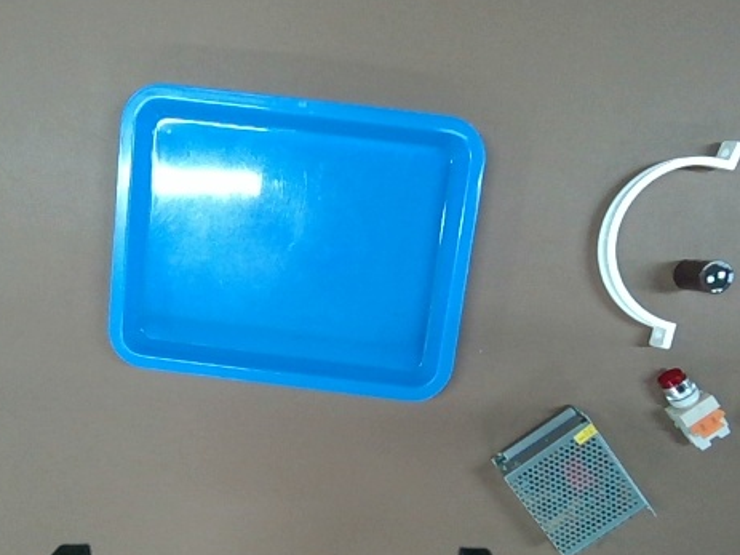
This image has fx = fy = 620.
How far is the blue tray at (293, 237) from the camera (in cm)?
58.0
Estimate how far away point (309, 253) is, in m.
0.61
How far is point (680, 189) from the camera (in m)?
0.58
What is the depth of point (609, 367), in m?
0.62
